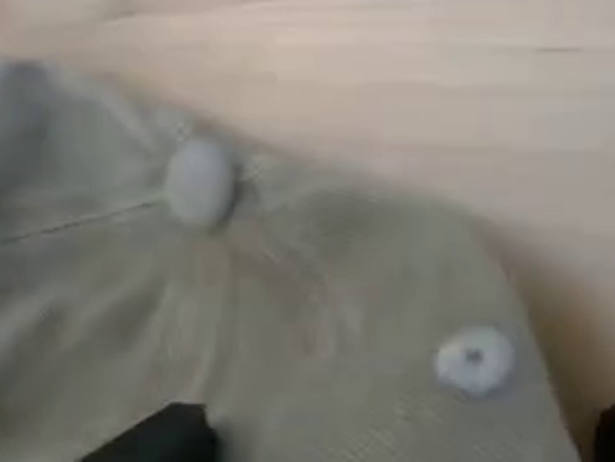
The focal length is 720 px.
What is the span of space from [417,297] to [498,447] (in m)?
0.023

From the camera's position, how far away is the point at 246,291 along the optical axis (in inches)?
4.37

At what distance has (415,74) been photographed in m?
0.123

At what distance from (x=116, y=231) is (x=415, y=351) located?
0.190 ft

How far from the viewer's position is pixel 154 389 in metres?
0.111

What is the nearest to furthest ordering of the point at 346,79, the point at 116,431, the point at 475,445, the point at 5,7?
the point at 475,445
the point at 116,431
the point at 346,79
the point at 5,7

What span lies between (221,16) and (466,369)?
0.093 metres

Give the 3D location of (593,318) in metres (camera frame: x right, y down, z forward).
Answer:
(0.042, 0.013, 0.104)

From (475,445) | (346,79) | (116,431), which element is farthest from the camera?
(346,79)

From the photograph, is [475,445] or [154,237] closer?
[475,445]

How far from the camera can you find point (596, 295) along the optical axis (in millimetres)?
104

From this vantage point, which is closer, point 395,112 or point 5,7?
point 395,112

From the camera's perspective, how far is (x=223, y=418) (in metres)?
0.101

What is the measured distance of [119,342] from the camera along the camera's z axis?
0.117 m

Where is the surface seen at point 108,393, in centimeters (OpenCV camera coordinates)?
(-3.2, 2.6, 11.4)

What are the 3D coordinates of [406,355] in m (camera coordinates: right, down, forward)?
(0.013, 0.016, 0.093)

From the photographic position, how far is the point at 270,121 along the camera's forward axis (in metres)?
0.140

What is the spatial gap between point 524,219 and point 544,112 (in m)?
0.016

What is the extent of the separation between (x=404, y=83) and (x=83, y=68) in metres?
0.084

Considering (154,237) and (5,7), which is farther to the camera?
(5,7)

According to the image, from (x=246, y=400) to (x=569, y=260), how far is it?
52mm

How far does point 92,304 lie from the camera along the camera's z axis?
0.120 meters

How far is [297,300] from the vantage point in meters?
0.106
